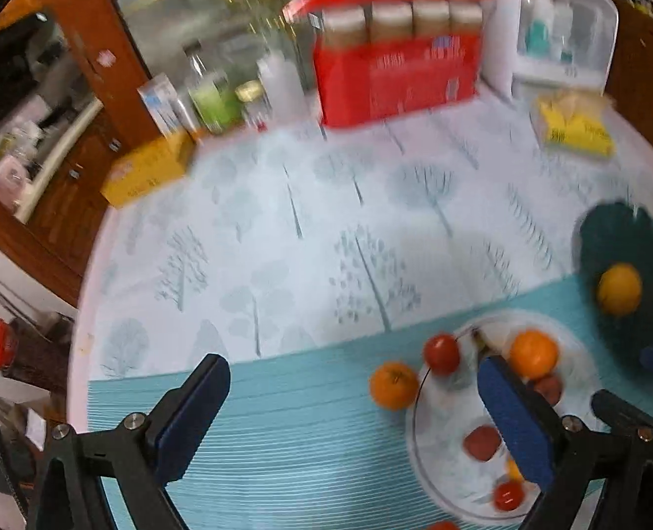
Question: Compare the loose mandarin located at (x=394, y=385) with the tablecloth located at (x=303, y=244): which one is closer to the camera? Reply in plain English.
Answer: That's the loose mandarin.

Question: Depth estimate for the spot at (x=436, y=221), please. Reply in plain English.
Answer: The spot at (x=436, y=221) sits about 326 mm away.

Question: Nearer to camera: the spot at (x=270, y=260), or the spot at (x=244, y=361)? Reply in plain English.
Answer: The spot at (x=244, y=361), I think.

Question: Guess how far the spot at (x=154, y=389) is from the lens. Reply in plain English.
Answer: Estimated at 282 mm.

